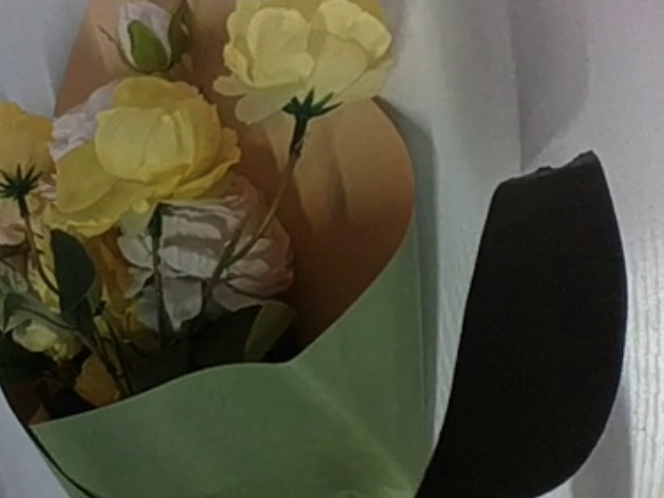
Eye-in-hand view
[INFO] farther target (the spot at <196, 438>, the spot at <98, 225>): spot at <196, 438>
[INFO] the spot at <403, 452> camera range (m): 0.21
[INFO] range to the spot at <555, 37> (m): 0.18
